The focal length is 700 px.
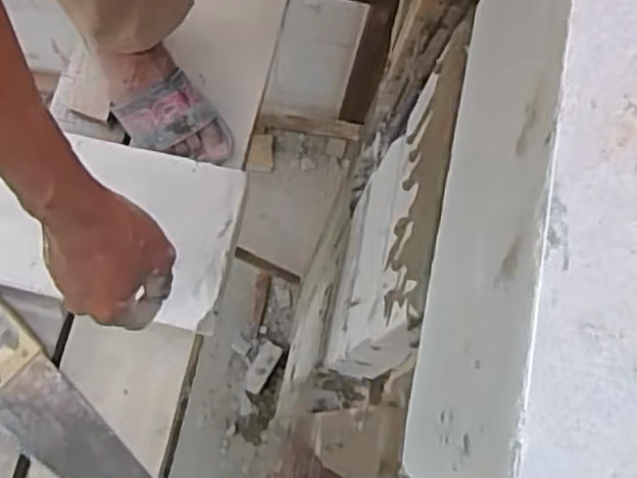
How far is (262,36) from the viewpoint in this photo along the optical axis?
972 millimetres

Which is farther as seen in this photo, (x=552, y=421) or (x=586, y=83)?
(x=586, y=83)

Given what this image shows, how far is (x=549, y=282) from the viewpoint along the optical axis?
0.279 metres

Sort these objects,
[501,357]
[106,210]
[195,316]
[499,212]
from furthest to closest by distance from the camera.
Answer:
[195,316]
[106,210]
[499,212]
[501,357]

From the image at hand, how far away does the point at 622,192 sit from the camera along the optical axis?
0.292m

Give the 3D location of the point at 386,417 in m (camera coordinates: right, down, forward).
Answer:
(0.041, 0.112, 0.464)

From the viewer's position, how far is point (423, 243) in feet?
1.689

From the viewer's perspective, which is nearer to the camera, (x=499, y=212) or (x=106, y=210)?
(x=499, y=212)

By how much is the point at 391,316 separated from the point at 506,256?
0.268 metres

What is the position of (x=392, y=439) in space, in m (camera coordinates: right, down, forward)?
(0.044, 0.124, 0.456)

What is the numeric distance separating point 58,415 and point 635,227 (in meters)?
0.743

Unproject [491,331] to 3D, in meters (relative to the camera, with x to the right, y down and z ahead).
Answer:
(0.074, 0.039, 0.320)

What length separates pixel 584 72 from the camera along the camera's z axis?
300mm

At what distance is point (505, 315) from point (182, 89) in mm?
660

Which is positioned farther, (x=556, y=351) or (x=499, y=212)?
(x=499, y=212)

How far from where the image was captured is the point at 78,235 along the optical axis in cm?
47.4

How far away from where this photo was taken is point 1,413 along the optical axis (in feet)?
2.788

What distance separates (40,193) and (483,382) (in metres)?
0.284

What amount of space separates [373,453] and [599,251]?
9.24 inches

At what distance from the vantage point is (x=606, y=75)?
303mm

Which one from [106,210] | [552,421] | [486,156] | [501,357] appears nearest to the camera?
[552,421]

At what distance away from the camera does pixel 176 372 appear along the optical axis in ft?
2.854

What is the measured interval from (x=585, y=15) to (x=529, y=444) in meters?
0.176
